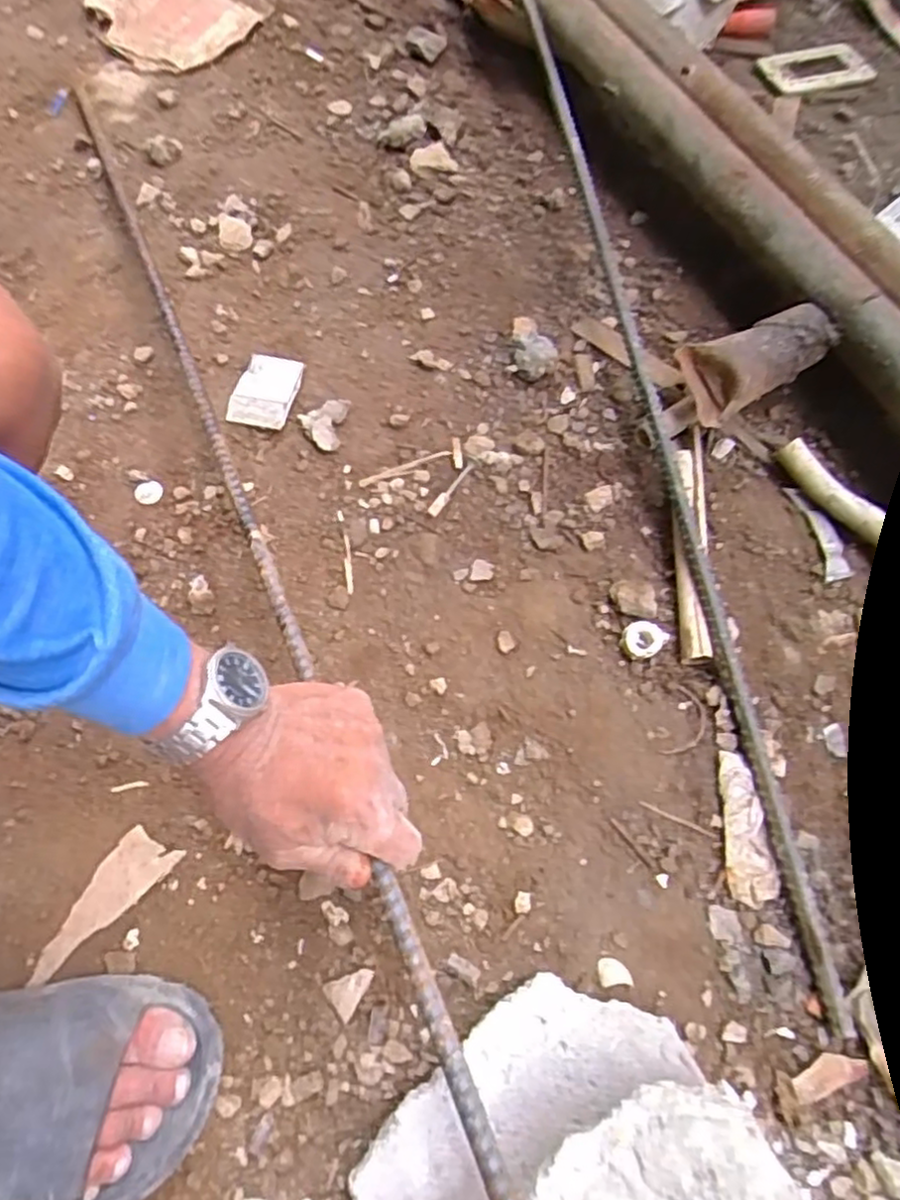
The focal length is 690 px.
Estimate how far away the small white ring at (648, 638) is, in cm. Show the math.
Endpoints: (620, 640), (670, 640)
Actual size: about 3.5 cm
Apparent size = 670 - 620 = 50 px
Distance from the camera = focal length * actual size / apparent size = 690 * 3.5 / 50 = 48.3 cm
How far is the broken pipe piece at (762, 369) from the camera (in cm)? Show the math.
Endpoints: (684, 391), (837, 340)
Actual size: about 12.5 cm
Apparent size = sqrt((837 - 684)^2 + (391 - 340)^2) = 161 px
Distance from the camera = focal length * actual size / apparent size = 690 * 12.5 / 161 = 53.6 cm
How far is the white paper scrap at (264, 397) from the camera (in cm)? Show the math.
Endpoints: (272, 356), (256, 429)
Actual size: about 6.4 cm
Apparent size = sqrt((272 - 256)^2 + (429 - 356)^2) = 75 px
Distance from the camera = focal length * actual size / apparent size = 690 * 6.4 / 75 = 58.9 cm
